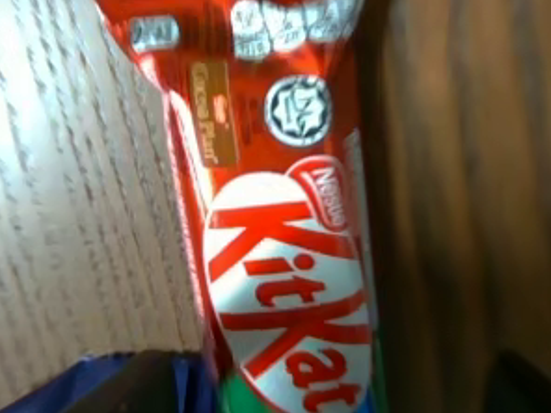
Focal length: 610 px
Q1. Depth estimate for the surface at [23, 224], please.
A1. Around 112 mm.

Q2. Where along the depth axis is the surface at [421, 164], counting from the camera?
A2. Around 103 mm.

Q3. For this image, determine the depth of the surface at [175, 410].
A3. Around 105 mm.

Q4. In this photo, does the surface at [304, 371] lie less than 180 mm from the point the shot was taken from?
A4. Yes.

